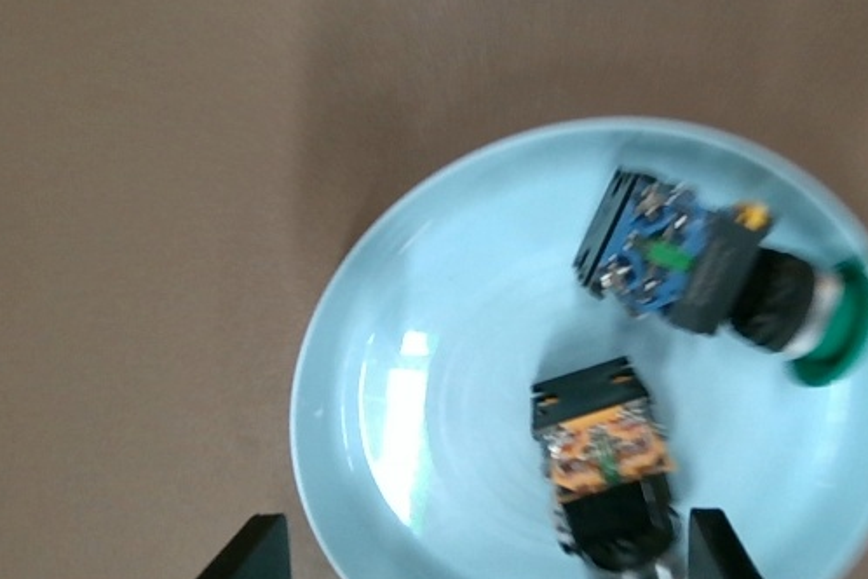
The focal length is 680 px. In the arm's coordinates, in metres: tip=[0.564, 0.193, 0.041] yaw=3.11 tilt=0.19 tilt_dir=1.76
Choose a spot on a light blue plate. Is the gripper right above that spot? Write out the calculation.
Light blue plate: at (426, 419)
Where the gripper would land: (495, 417)
Gap right in the image ≈ -0.022 m
Gap up in the image ≈ 0.001 m
Image right, in the arm's axes = (cos(yaw), sin(yaw)) = (cos(3.11), sin(3.11)) = (-1.000, 0.032)
Image up, in the arm's axes = (-sin(yaw), cos(yaw)) = (-0.032, -1.000)
Move = gap right × image right + gap up × image up = -0.022 × (-1.000, 0.032) + 0.001 × (-0.032, -1.000) = (0.022, -0.002) m
Target = tip + move = (0.564, 0.193) + (0.022, -0.002) = (0.586, 0.191) m
Distance to move = √(0.022² + (-0.002)²) = 0.022 m
Lined up (within 0.02 m)? 0.022 ≥ 0.02, so no
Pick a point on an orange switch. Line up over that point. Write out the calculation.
Orange switch: at (607, 475)
Where the gripper would land: (495, 417)
Gap right in the image ≈ 0.032 m
Gap up in the image ≈ -0.007 m
Image right, in the arm's axes = (cos(yaw), sin(yaw)) = (cos(3.11), sin(3.11)) = (-1.000, 0.032)
Image up, in the arm's axes = (-sin(yaw), cos(yaw)) = (-0.032, -1.000)
Move = gap right × image right + gap up × image up = 0.032 × (-1.000, 0.032) + (-0.007) × (-0.032, -1.000) = (-0.032, 0.008) m
Target = tip + move = (0.564, 0.193) + (-0.032, 0.008) = (0.532, 0.201) m
Distance to move = √((-0.032)² + 0.008²) = 0.033 m
Lined up before moving (within 0.02 m)? 0.033 ≥ 0.02, so no
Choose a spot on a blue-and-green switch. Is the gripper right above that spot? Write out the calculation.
Blue-and-green switch: at (705, 265)
Where the gripper would land: (495, 417)
Gap right in the image ≈ 0.056 m
Gap up in the image ≈ 0.058 m
Image right, in the arm's axes = (cos(yaw), sin(yaw)) = (cos(3.11), sin(3.11)) = (-1.000, 0.032)
Image up, in the arm's axes = (-sin(yaw), cos(yaw)) = (-0.032, -1.000)
Move = gap right × image right + gap up × image up = 0.056 × (-1.000, 0.032) + 0.058 × (-0.032, -1.000) = (-0.058, -0.056) m
Target = tip + move = (0.564, 0.193) + (-0.058, -0.056) = (0.506, 0.137) m
Distance to move = √((-0.058)² + (-0.056)²) = 0.081 m
Lined up (within 0.02 m)? 0.081 ≥ 0.02, so no
